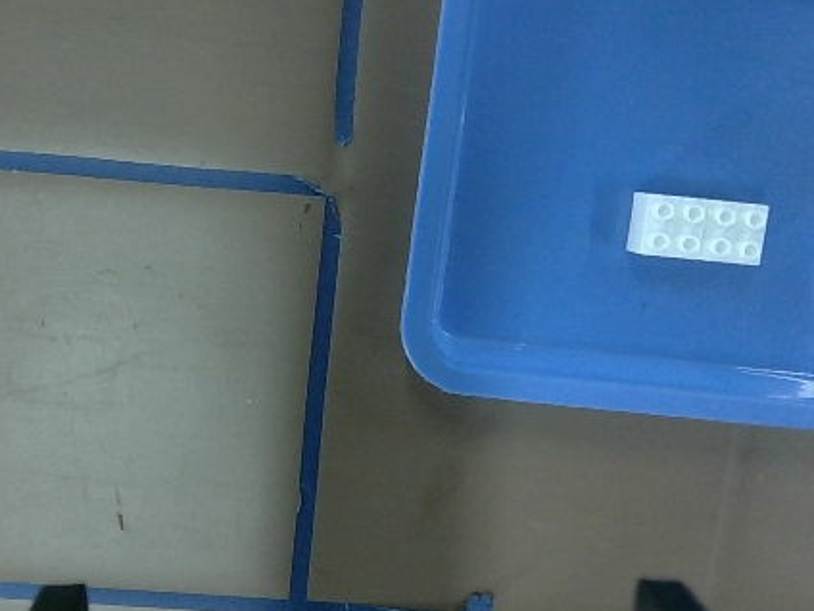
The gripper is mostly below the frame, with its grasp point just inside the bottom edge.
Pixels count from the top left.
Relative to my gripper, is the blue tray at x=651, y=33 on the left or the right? right
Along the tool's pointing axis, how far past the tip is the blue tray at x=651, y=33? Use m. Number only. 0.331
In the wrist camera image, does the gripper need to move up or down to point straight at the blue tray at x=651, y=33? up
